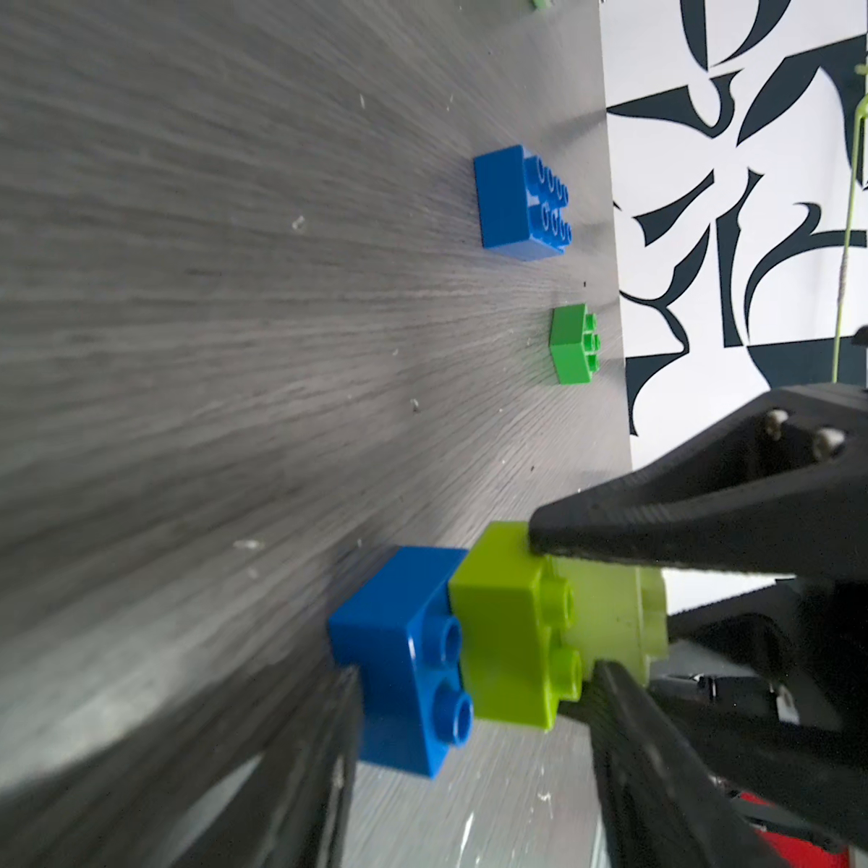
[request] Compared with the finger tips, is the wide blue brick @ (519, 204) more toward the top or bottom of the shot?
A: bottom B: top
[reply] B
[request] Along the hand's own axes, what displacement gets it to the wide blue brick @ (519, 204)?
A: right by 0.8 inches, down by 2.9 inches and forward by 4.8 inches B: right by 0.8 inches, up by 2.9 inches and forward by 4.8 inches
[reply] B
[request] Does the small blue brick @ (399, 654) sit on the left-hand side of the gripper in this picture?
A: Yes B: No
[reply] A
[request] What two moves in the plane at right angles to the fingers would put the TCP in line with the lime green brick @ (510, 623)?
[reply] Right by 0.3 inches and up by 0.5 inches.
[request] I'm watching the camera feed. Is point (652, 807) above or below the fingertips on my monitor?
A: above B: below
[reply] B
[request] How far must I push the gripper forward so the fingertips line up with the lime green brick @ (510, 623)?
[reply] 0.2 inches.
